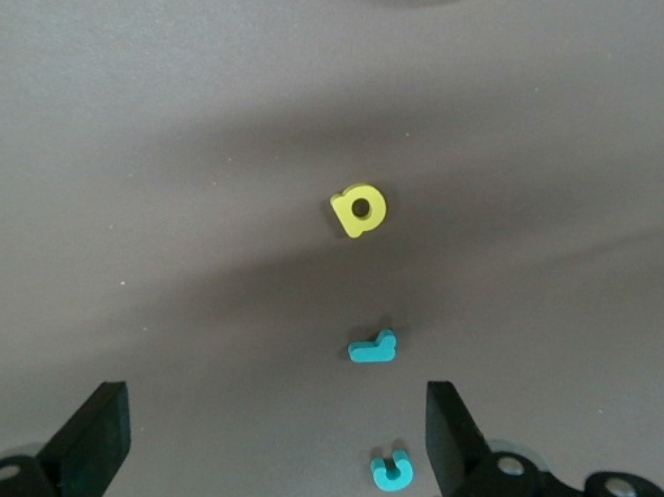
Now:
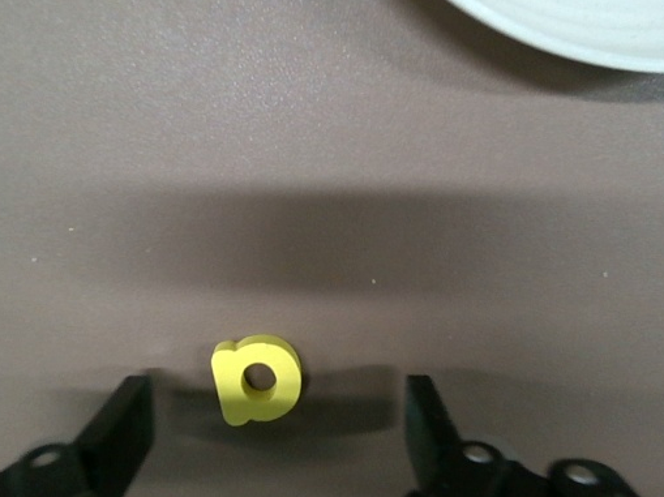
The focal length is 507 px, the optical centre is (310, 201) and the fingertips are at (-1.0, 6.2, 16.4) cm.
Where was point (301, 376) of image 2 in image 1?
[384, 199]
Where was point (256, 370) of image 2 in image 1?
[358, 205]
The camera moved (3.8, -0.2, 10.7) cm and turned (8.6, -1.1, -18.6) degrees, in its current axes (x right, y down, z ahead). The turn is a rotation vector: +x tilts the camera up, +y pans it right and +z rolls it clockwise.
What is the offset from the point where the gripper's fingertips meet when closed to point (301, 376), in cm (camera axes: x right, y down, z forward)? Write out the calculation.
Match in image 1: (384, 199)
Lens distortion: small
With the camera's turn undone = (384, 199) rotated by (-8.6, 1.1, 18.6) degrees = (379, 300)
Shift in x = 379 - 301 = 78 px
Pixels from centre = 379 - 310 = 69 px
Depth = (focal length * move right - pixels from centre * move ahead) / shift = (507 * 3.8 - 69 * 10.7) / 78 = (1926.6 - 738.3) / 78 = 1188.3 / 78 = 15.2 cm
Right of the camera = (x - centre x) * depth / focal length = (301 - 310) * 15.2 / 507 = -0.3 cm
Down from the camera = (y - centre y) * depth / focal length = (376 - 201) * 15.2 / 507 = 5.2 cm
From the fingertips = (right, down, depth) - fingertips = (-0.3, 5.2, 15.2) - (-1.0, 6.2, 16.4) = (0.7, -1.0, -1.2) cm
Between the fingers? maybe
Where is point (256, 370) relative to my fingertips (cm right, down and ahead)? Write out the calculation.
Match in image 1: (358, 205)
Lens distortion: small
With the camera's turn undone = (358, 205) rotated by (-8.6, 1.1, 18.6) degrees = (352, 298)
Shift in x = 352 - 256 = 96 px
Pixels from centre = 352 - 310 = 42 px
Depth = (focal length * move right - pixels from centre * move ahead) / shift = (507 * 3.8 - 42 * 10.7) / 96 = (1926.6 - 449.4) / 96 = 1477.2 / 96 = 15.4 cm
Right of the camera = (x - centre x) * depth / focal length = (256 - 310) * 15.4 / 507 = -1.6 cm
Down from the camera = (y - centre y) * depth / focal length = (370 - 201) * 15.4 / 507 = 5.1 cm
From the fingertips = (right, down, depth) - fingertips = (-1.6, 5.1, 15.4) - (-1.0, 6.2, 16.4) = (-0.6, -1.1, -1.0) cm
Between the fingers? maybe
